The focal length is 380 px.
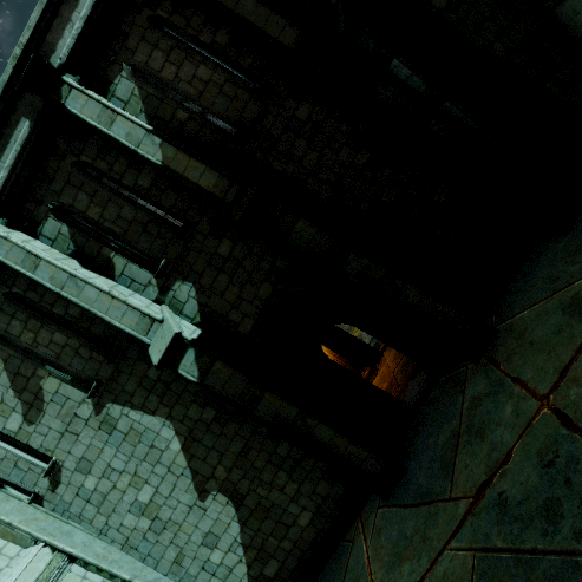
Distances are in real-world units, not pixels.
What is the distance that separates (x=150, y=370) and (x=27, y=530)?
13.4 feet

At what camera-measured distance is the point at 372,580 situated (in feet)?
22.4

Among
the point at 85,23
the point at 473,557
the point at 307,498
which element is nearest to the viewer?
the point at 473,557

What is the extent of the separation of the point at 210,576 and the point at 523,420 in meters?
7.86

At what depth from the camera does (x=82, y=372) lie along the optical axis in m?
8.70

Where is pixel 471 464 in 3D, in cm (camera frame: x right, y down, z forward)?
(282, 267, 589)

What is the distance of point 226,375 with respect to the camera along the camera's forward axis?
7644 millimetres

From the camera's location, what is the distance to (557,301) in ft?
18.9

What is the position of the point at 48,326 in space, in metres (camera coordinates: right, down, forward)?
(-5.10, 0.70, 8.53)

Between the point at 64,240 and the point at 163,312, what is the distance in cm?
257

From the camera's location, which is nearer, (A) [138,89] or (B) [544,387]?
(B) [544,387]

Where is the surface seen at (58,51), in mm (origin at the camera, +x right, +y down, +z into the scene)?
(-4408, -4593, 7235)

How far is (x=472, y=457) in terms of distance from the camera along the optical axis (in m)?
5.93

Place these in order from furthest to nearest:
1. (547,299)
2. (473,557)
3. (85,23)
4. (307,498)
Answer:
(307,498) > (85,23) > (547,299) > (473,557)

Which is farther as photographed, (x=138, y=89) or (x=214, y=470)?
(x=214, y=470)

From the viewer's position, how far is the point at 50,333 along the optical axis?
856 cm

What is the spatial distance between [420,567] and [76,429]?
7.43m

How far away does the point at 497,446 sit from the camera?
555cm

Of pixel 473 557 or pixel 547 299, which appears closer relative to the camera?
pixel 473 557

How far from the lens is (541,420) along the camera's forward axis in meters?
5.03

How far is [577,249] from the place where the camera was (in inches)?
232

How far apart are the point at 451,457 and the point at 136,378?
652 cm

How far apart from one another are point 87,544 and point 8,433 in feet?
9.81
